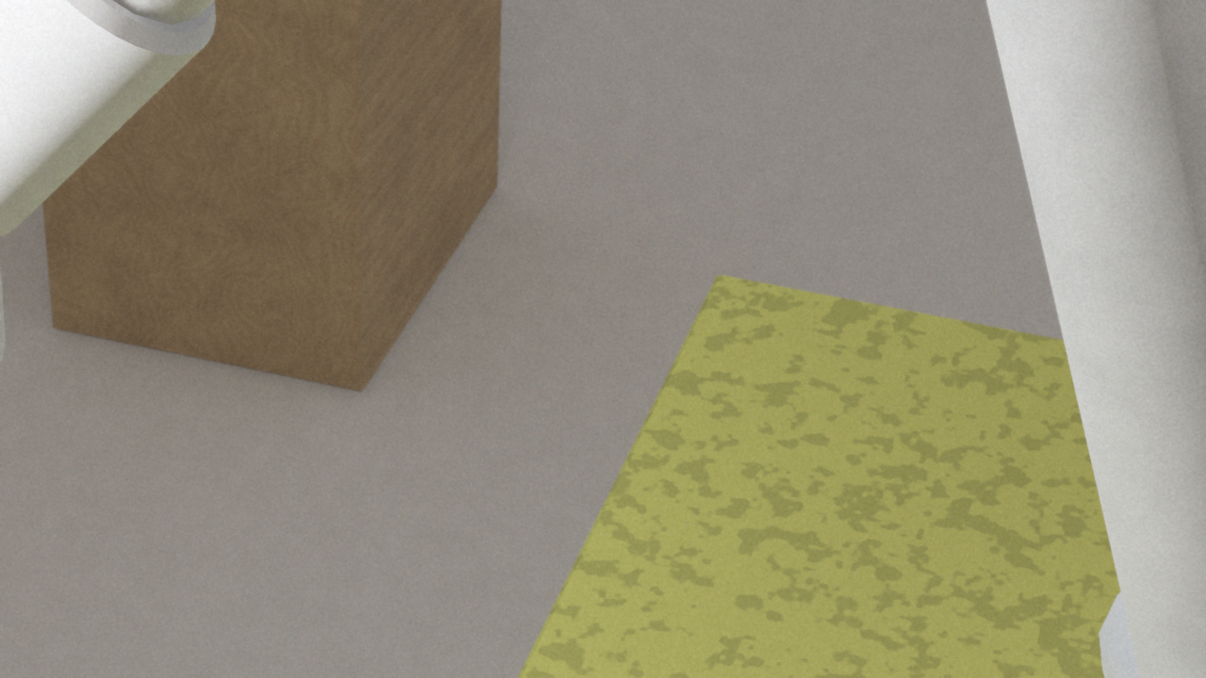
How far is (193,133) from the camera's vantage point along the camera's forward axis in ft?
8.173

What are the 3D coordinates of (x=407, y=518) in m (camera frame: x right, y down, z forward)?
(-0.174, 0.160, 2.439)

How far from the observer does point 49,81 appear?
50.6cm

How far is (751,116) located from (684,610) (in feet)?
6.929

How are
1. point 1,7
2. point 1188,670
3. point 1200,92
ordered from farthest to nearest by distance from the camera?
point 1188,670 → point 1200,92 → point 1,7

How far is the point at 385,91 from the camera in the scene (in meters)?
2.487

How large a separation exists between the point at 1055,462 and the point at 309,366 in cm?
157.6

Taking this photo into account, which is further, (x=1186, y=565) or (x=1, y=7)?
(x=1186, y=565)

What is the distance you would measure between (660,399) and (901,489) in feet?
0.355

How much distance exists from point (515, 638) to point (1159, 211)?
5.836ft

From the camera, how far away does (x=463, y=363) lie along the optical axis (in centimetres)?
264.7

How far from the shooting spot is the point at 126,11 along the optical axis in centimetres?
50.3

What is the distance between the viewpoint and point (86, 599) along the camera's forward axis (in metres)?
2.327

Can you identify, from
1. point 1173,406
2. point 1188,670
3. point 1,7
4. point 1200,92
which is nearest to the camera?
point 1,7

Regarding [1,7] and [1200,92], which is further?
[1200,92]

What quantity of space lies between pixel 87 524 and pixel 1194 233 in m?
1.945

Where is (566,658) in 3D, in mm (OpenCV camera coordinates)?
(-13, 114, 977)

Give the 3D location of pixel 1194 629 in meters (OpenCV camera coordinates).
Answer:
(0.135, 0.066, 0.625)

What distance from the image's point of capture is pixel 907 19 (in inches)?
129.79

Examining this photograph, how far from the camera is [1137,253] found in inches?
22.26

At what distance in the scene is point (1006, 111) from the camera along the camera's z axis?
311.4 centimetres

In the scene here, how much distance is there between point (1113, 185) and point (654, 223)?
7.622ft
